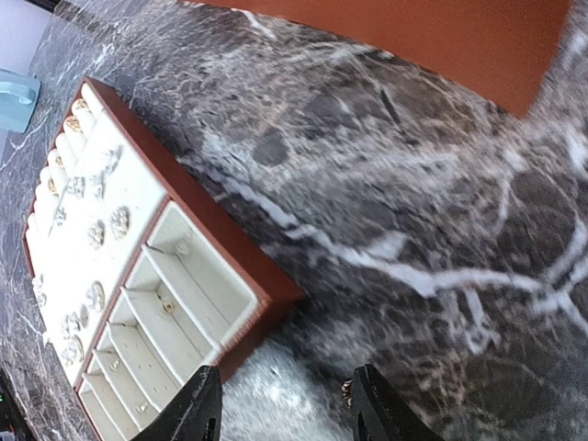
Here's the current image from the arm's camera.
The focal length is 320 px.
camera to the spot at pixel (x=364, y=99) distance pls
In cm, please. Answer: 10.7
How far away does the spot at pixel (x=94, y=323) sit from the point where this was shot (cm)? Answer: 13.6
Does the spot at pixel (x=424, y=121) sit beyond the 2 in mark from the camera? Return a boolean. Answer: true
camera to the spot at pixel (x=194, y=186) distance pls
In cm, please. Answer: 13.3
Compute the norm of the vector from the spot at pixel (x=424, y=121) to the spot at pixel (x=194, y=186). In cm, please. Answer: 9.6
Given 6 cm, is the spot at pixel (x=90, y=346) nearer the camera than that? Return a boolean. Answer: false
